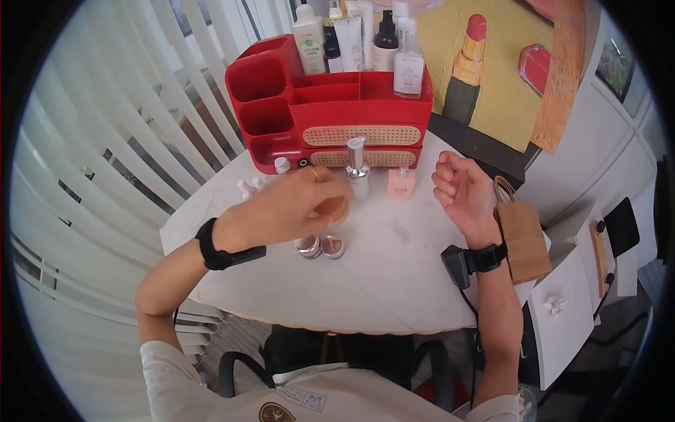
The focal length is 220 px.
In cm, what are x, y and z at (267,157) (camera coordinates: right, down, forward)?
(-16.5, -11.6, 44.7)

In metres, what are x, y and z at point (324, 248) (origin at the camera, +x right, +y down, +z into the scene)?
(-0.029, 0.062, 0.347)

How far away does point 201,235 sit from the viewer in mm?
210

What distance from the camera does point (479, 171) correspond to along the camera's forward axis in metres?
0.239

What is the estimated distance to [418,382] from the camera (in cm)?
79.7

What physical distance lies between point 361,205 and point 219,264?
26.9 centimetres

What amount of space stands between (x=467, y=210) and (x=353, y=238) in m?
0.197

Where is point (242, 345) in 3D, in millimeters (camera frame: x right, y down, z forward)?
(-534, 722, 904)

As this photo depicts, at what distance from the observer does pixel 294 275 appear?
35.5 centimetres

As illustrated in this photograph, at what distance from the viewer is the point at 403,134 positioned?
1.076 feet

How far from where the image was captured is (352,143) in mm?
292

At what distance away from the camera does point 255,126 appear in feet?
1.242

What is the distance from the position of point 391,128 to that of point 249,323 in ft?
3.776

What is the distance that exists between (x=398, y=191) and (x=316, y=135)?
6.79 inches

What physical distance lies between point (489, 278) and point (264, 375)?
2.288 feet

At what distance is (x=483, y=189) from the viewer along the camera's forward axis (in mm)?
240

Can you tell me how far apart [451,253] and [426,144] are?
27.4 cm

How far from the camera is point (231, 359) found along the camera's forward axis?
42.6 cm
